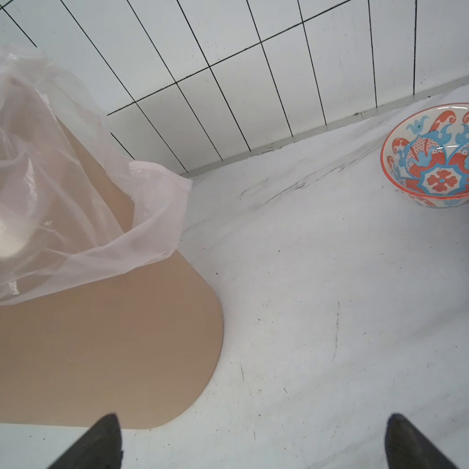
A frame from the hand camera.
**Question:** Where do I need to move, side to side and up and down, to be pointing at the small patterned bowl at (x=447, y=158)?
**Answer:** 0.223m to the right / 0.025m up

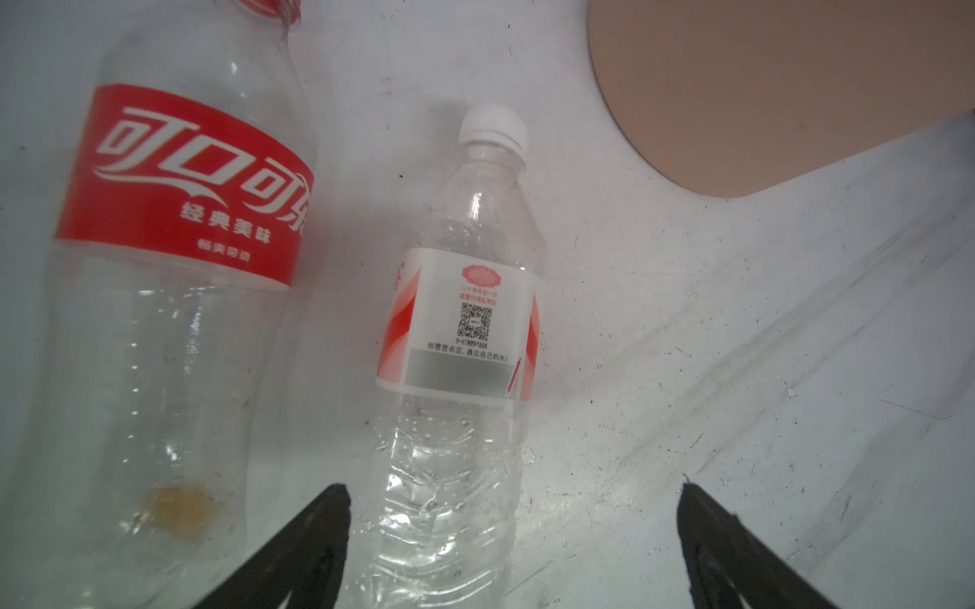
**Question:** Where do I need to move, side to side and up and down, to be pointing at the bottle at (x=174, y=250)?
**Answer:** 0.096m to the left / 0.056m up

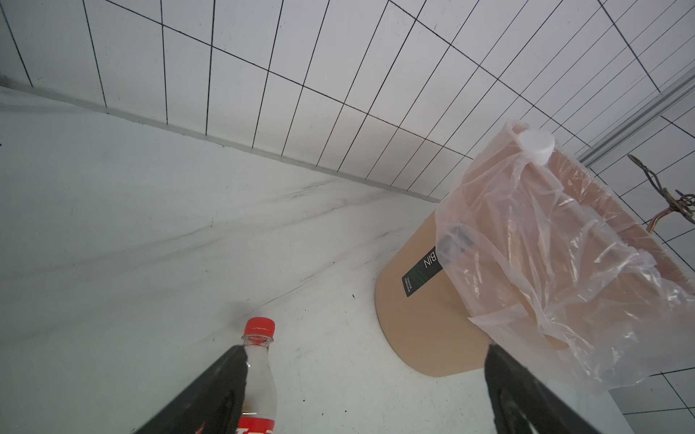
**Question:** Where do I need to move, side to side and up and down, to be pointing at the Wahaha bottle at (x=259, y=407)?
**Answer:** 0.083m to the left / 0.145m down

